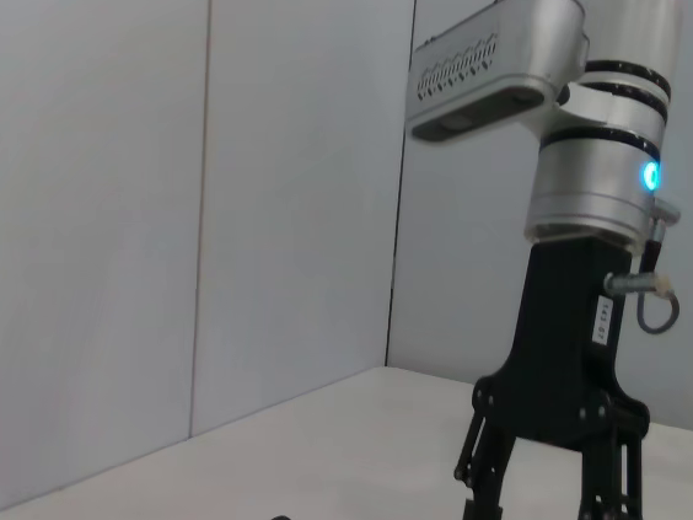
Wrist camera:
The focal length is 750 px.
Along the camera's viewing axis, the surface at (682, 296) is 85.9 centimeters out.
The depth of the surface at (248, 80) is 66.9 centimeters.
From the camera's viewpoint, the farther of the surface at (42, 253) and the surface at (404, 475) is the surface at (404, 475).
The surface at (691, 141) has a depth from the camera of 84.5 centimeters.
A string stretched from the surface at (338, 279) to the surface at (251, 102) would measure 25.5 centimeters.
The distance of the surface at (691, 141) from the surface at (248, 80) is about 50.4 centimeters.
